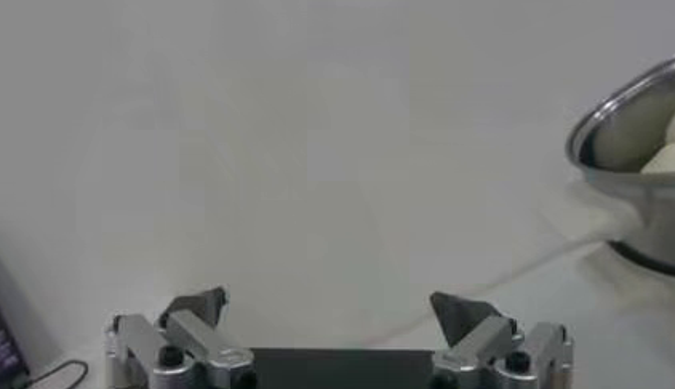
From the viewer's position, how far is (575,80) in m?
0.682

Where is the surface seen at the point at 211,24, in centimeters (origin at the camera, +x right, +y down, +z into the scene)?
(-17.1, -23.0, 69.5)

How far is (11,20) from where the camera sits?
2.334 ft

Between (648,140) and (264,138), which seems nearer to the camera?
(648,140)

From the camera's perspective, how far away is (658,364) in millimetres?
492

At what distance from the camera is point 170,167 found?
74.7 centimetres

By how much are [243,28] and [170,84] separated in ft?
0.429

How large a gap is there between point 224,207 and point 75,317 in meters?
0.309

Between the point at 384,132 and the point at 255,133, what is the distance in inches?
7.04

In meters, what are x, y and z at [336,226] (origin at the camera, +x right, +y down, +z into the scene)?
(-0.002, 0.045, 0.751)

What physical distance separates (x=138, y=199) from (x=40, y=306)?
0.820 ft

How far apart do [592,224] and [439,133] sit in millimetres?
368

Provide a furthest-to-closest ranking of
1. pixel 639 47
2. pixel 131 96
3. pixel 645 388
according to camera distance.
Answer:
pixel 131 96, pixel 639 47, pixel 645 388

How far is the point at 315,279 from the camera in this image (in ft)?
2.532

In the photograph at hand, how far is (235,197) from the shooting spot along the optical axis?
2.464ft

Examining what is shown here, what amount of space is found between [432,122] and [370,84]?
9.8cm

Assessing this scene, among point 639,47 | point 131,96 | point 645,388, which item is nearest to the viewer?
point 645,388

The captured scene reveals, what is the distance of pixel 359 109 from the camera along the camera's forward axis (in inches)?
27.97

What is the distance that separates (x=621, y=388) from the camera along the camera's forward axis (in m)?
0.490

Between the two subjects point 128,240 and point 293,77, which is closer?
point 293,77

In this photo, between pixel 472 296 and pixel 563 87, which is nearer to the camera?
pixel 563 87

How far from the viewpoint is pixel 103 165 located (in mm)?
753

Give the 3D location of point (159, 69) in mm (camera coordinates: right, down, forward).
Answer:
(-249, -174, 715)
